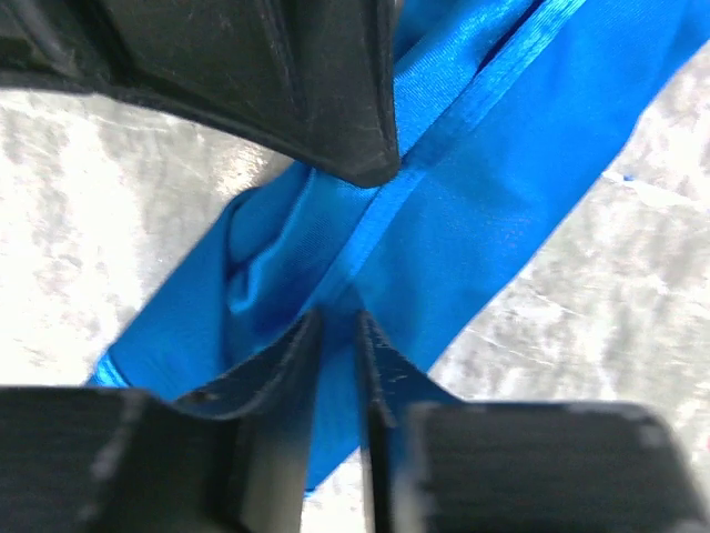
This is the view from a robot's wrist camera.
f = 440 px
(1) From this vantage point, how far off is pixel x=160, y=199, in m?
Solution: 0.141 m
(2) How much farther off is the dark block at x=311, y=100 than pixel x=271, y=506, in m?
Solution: 0.034 m
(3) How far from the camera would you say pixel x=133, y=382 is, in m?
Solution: 0.144 m
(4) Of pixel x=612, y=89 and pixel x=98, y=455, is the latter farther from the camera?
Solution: no
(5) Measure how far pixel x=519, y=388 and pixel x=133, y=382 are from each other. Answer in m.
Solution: 0.145 m
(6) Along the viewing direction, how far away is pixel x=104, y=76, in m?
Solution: 0.080 m
